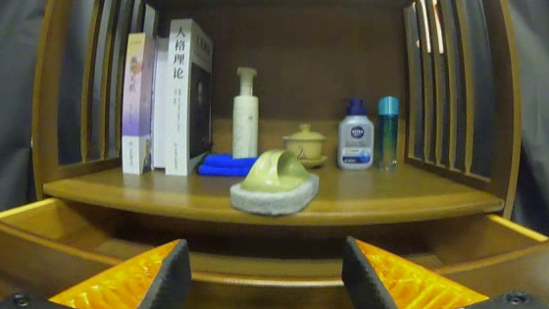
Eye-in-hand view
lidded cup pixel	x=305, y=144
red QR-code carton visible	no
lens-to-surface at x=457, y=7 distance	35 centimeters
